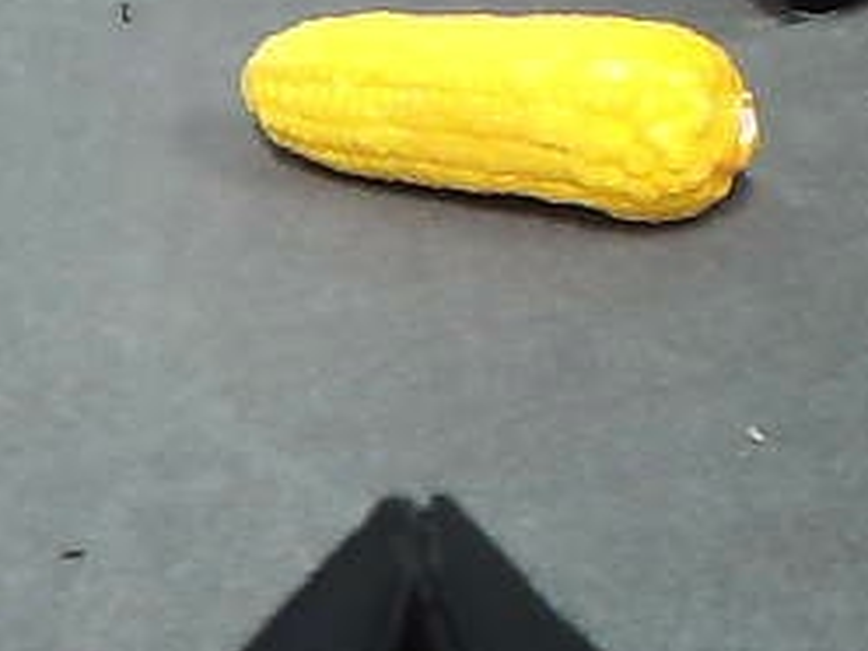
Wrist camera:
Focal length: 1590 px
the yellow ridged corn cob width across = 1.6 in
